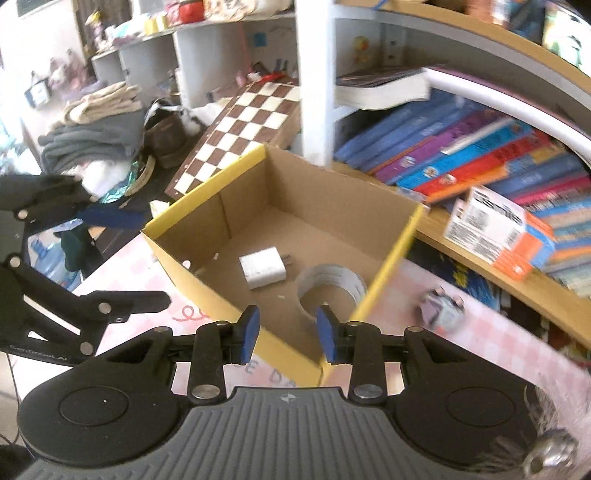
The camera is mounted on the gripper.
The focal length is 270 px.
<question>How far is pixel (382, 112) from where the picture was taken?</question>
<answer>368 mm.</answer>
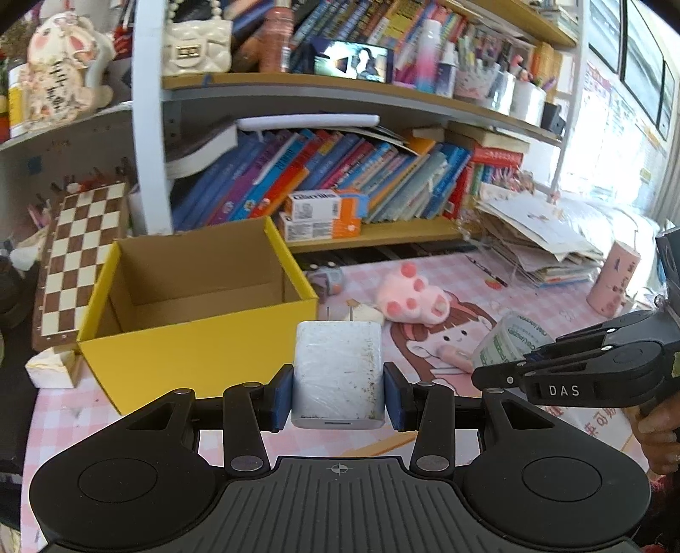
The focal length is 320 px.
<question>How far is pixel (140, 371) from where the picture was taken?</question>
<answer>257 mm.</answer>
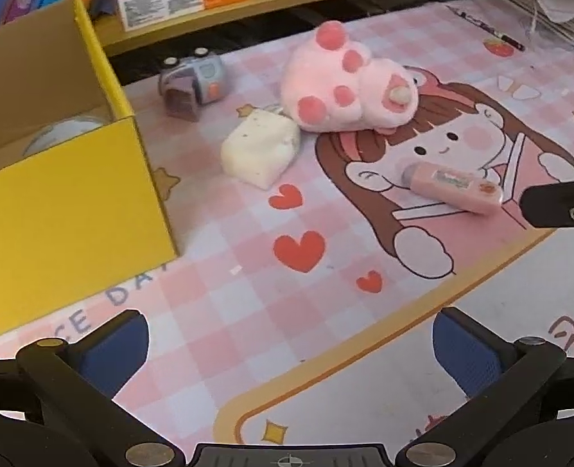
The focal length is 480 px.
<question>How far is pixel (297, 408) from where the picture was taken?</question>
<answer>250 mm.</answer>
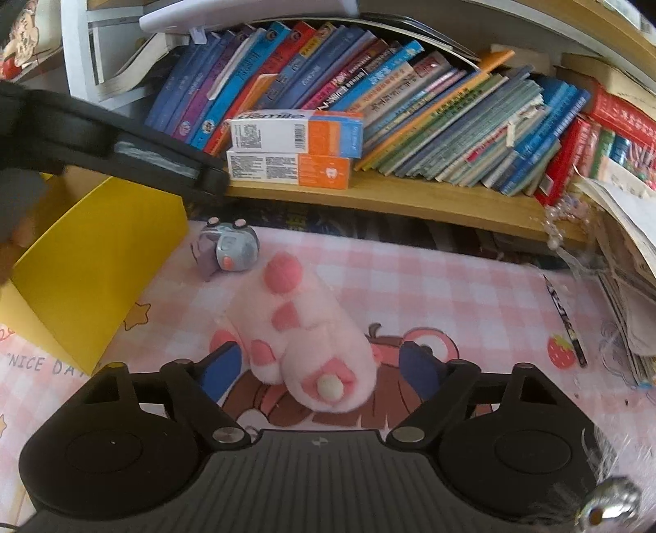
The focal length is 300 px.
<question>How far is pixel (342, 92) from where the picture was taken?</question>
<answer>309 mm.</answer>
